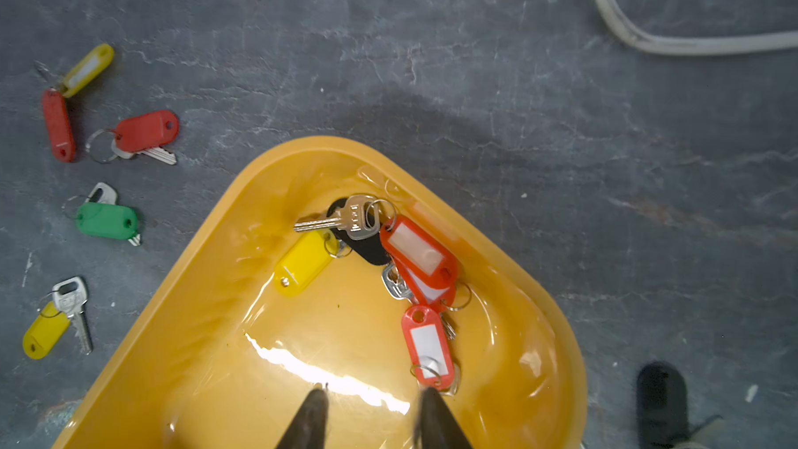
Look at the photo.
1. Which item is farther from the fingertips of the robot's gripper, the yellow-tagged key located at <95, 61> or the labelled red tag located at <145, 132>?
the yellow-tagged key
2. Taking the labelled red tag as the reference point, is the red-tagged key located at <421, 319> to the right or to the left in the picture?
right
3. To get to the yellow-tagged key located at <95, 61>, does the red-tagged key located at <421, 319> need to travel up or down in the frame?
up
